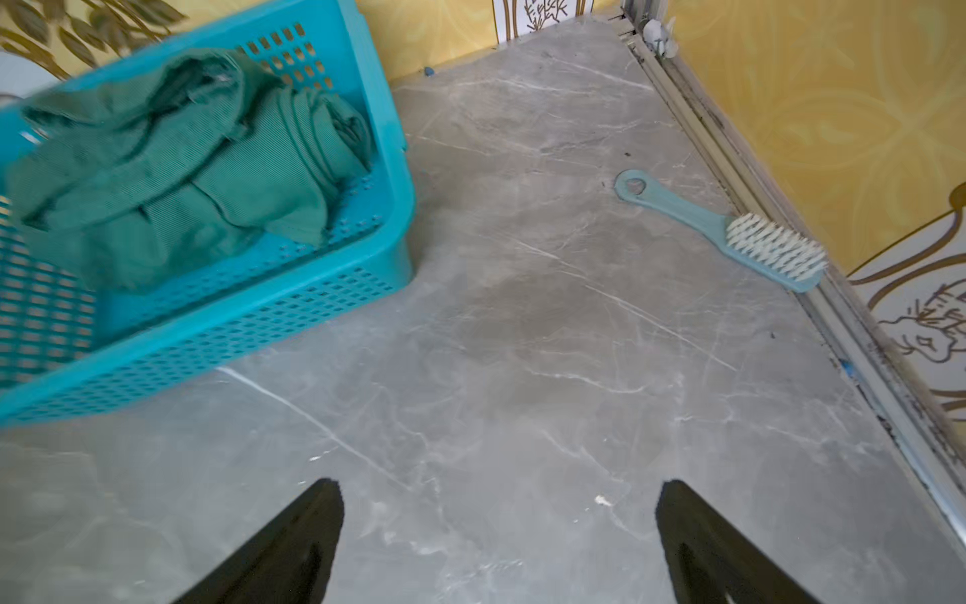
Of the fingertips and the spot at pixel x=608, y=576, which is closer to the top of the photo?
The fingertips.
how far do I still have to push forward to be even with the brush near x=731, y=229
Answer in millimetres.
201mm forward.
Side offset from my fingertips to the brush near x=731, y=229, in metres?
0.190m right.
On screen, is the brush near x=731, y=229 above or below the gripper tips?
Above.
